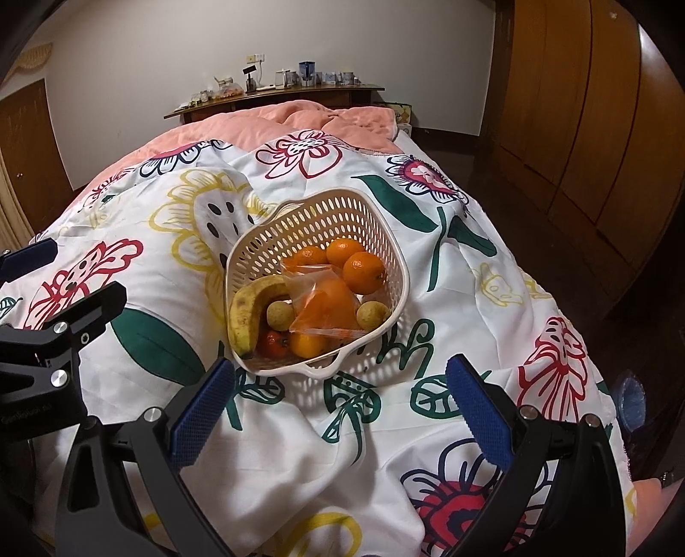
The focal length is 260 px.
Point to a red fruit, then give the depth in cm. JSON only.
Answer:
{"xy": [274, 345], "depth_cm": 22.4}

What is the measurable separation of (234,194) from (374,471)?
1.194 feet

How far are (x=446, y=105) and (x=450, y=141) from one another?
1.557 feet

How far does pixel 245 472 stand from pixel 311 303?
135 millimetres

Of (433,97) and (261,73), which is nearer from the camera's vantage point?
(261,73)

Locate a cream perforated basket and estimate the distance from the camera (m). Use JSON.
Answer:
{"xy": [317, 214], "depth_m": 0.277}

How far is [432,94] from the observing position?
7.446 ft

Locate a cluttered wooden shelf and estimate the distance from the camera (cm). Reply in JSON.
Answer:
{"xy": [274, 91], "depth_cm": 179.4}

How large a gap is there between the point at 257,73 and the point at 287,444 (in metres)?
2.933

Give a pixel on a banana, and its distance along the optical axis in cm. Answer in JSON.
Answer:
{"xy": [246, 306], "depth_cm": 22.0}

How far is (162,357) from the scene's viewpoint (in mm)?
133

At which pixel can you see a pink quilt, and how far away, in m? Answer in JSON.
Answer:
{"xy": [300, 117], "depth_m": 0.846}

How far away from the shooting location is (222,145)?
1.457 ft

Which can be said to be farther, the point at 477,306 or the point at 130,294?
the point at 477,306

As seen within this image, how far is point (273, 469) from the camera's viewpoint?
0.409ft

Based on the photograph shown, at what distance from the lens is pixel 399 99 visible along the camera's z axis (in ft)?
7.596

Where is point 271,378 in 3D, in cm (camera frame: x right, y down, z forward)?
(-6.4, 8.9, 22.6)

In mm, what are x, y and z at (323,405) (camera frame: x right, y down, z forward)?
(-14, 107, 211)

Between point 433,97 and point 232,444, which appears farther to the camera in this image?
point 433,97

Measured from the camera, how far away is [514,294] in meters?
0.275

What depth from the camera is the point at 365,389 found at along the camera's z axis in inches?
8.23

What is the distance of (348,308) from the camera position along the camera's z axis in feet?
0.723
